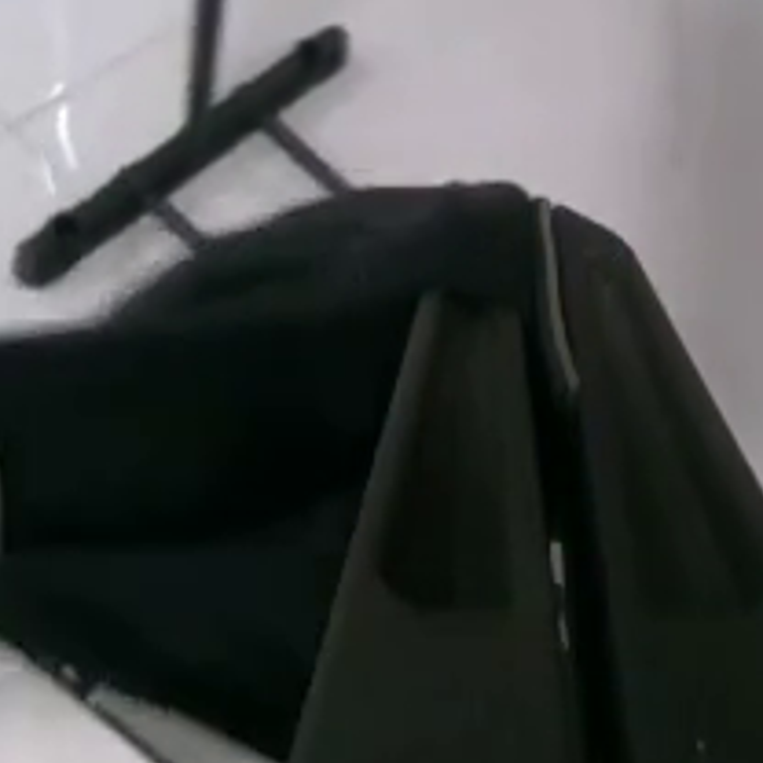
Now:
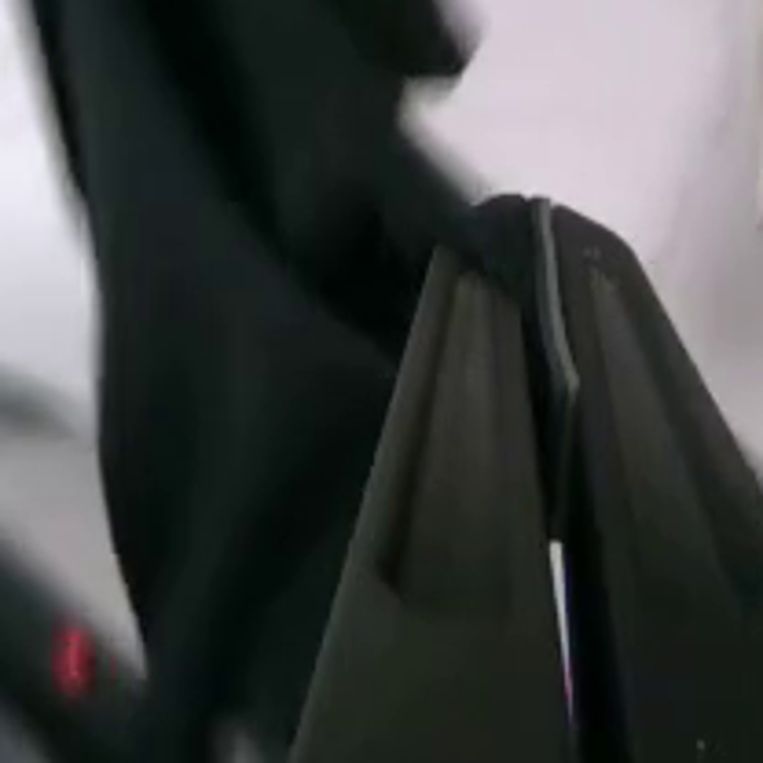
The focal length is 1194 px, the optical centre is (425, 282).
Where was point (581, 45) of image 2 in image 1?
[518, 68]
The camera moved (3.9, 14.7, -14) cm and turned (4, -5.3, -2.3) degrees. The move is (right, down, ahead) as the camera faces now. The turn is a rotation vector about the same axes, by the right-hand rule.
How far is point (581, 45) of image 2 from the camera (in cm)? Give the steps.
Match in image 1: (518, 68)
Lens distortion: small
With the camera's turn undone = (518, 68) rotated by (-4, 5.3, 2.3) degrees = (636, 157)
Disparity in y = 157 - 45 = 112 px
Pixels from centre = 157 - 282 = -125 px
Depth = (focal length * move down - pixels from centre * move ahead) / disparity = (1194 * 14.7 - (-125) * (-14)) / 112 = (17551.8 - 1750) / 112 = 15801.8 / 112 = 141.1 cm
